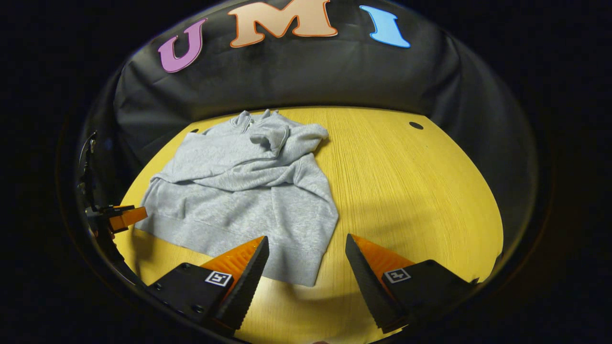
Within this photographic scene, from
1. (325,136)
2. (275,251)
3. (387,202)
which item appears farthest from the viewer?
(325,136)

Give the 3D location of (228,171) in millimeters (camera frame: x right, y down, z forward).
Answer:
(-132, -8, 236)

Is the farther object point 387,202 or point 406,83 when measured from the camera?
point 406,83

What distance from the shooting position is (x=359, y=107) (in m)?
0.521

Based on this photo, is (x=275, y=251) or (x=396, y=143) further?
(x=396, y=143)

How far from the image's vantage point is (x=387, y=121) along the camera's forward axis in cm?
42.8

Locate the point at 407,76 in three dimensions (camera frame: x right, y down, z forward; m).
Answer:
(0.385, -0.432, 0.368)

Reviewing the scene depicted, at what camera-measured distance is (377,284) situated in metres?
0.060

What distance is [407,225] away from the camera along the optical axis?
18.4cm

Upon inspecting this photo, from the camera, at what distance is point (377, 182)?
0.250 meters

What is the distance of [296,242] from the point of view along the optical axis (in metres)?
0.177

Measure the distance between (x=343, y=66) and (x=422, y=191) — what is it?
49.3cm

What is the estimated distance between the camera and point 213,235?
0.177 metres

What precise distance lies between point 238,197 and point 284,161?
10.3 cm

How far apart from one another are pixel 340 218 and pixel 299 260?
0.087 meters

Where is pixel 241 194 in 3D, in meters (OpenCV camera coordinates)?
(-0.106, 0.035, 0.231)

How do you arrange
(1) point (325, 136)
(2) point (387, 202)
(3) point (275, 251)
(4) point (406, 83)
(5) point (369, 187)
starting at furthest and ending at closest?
(4) point (406, 83) → (1) point (325, 136) → (5) point (369, 187) → (2) point (387, 202) → (3) point (275, 251)

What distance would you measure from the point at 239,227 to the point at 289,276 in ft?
0.339

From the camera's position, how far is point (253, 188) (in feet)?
0.794

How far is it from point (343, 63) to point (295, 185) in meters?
0.490

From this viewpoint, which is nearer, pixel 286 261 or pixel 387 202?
pixel 286 261

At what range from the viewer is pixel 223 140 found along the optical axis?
355 mm

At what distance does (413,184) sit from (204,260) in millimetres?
373
